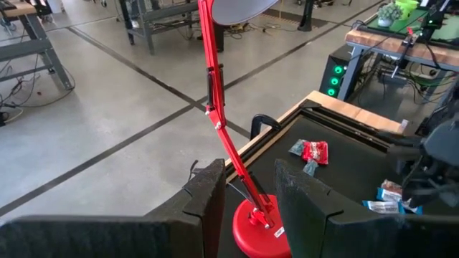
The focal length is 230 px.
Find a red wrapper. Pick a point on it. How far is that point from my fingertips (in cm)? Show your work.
Where the fingertips would meet: at (252, 171), depth ≈ 11.0 cm
Red wrapper: at (314, 151), depth ≈ 66.7 cm
Forward = object depth - fingertip depth = 66.7 - 11.0 = 55.7 cm
Right of the fingertips ≈ 23.0 cm
Down from the fingertips ≈ 4.1 cm
Total distance = √(forward² + right² + down²) = √(55.7² + 23.0² + 4.1²) = 60.4 cm
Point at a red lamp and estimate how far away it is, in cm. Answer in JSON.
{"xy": [260, 237], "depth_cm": 46.9}
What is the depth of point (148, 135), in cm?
205.7
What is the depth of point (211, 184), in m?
0.076
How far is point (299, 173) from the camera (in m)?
0.089
